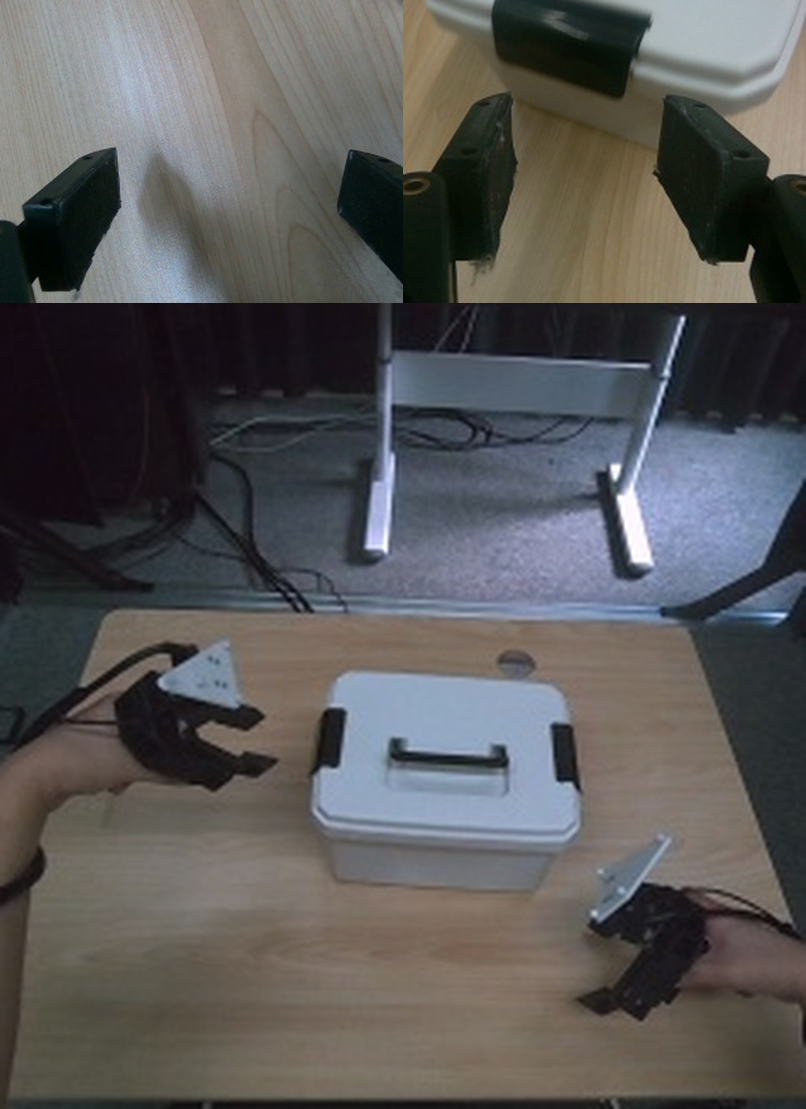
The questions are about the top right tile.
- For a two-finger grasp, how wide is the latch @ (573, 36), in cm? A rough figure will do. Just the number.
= 4
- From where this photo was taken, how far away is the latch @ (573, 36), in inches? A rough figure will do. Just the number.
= 6
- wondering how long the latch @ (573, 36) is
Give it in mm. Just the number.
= 70
